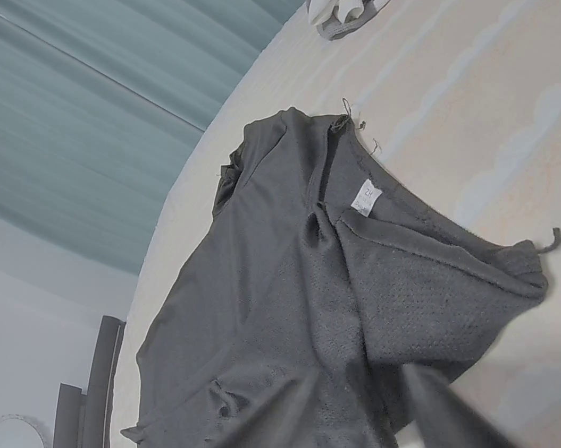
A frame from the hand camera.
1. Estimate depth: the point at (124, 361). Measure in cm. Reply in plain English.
Estimated at 83.9 cm.
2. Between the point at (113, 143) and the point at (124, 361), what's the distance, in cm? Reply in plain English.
The distance is about 140.7 cm.
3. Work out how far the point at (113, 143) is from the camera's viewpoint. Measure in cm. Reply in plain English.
The depth is 170.4 cm.
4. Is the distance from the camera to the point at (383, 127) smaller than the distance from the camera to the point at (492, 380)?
No
